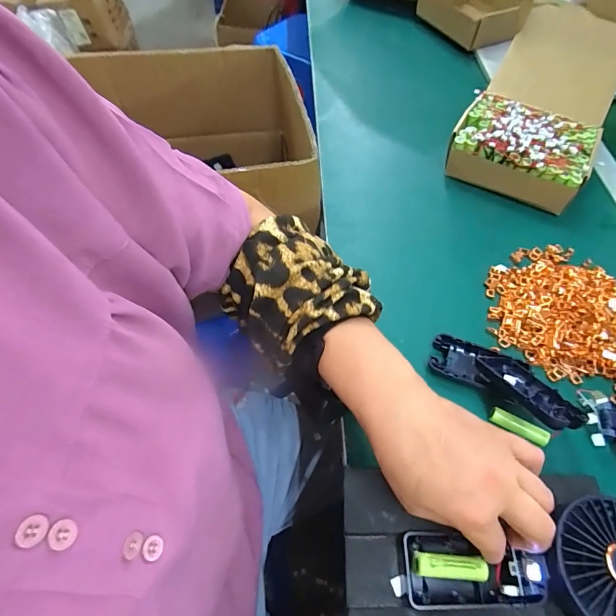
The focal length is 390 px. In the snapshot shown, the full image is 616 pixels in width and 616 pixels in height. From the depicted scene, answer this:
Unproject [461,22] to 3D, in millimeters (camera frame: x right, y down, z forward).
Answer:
(286, -521, 723)

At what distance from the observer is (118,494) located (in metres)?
0.20

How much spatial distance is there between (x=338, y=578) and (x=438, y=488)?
2.685ft

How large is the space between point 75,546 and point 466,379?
0.31 meters

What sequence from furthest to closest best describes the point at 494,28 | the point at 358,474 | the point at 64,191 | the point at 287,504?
the point at 494,28
the point at 287,504
the point at 358,474
the point at 64,191

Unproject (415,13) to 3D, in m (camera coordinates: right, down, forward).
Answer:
(0.218, -0.579, 0.785)

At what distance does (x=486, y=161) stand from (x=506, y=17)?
37.2 cm

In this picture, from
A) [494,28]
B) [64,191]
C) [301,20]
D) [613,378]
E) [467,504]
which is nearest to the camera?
[64,191]

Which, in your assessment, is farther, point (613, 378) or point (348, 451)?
point (613, 378)

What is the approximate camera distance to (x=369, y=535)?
0.903 ft

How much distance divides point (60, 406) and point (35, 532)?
2.06 inches

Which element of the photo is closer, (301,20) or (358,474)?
(358,474)

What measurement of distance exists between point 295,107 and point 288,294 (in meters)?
0.34

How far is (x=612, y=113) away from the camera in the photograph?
64.8 centimetres

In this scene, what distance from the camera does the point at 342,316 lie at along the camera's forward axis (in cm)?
27.3

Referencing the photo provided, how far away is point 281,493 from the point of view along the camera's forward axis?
1.615 ft

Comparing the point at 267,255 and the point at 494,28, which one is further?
the point at 494,28

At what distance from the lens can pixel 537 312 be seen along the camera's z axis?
1.277ft

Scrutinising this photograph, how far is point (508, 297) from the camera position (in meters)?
0.41

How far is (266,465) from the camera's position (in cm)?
49.9

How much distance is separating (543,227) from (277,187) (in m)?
0.35

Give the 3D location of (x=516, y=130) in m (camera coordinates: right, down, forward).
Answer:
(0.265, -0.220, 0.481)

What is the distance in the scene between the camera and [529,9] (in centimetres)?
61.5
